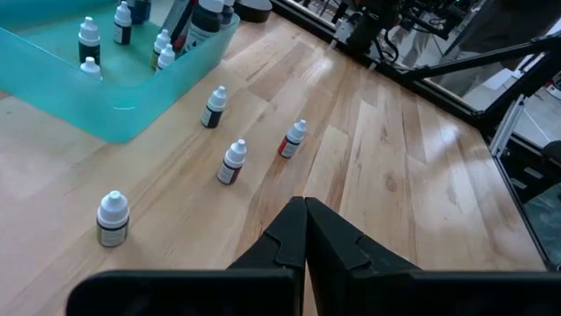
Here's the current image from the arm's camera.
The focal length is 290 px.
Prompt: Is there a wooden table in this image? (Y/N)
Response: Y

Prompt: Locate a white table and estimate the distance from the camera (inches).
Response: I can't find the white table in this picture.

